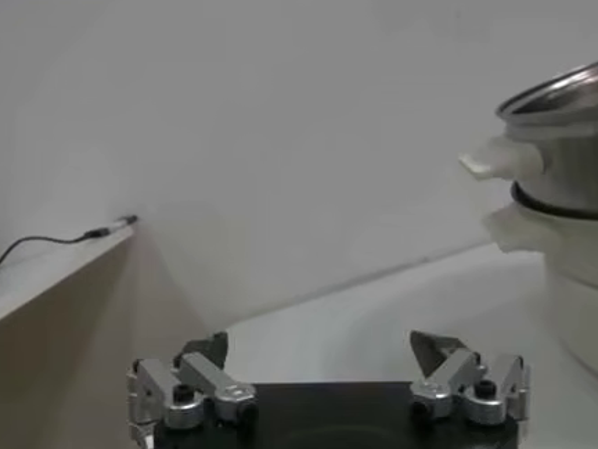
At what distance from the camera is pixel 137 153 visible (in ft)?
2.319

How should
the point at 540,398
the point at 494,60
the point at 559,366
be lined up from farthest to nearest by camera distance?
the point at 494,60 → the point at 559,366 → the point at 540,398

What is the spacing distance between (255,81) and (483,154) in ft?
1.308

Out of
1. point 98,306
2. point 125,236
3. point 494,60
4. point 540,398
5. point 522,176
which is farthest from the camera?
point 98,306

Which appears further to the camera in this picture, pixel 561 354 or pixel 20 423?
pixel 20 423

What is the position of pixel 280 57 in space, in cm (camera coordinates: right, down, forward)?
(-2.7, -23.8, 65.2)

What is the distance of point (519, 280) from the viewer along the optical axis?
54.9cm

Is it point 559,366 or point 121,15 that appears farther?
point 121,15

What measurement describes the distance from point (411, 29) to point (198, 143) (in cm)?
34.6

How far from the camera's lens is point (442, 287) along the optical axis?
605 millimetres

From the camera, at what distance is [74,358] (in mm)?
805

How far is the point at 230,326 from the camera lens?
0.766 meters

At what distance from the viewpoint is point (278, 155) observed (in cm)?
68.8

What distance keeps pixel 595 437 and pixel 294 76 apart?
21.35 inches

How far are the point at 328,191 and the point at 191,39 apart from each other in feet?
0.975

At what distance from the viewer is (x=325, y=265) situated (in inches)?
28.55

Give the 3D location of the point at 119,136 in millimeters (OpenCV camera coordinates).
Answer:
(-278, -136, 704)

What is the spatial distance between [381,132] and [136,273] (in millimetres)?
457

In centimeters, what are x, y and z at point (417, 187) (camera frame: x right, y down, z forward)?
(17.7, -5.5, 68.2)

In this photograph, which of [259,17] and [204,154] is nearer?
[259,17]

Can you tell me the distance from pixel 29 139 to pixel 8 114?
4.8 cm

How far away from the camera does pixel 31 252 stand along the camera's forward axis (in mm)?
747

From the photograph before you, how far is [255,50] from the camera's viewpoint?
2.141 feet
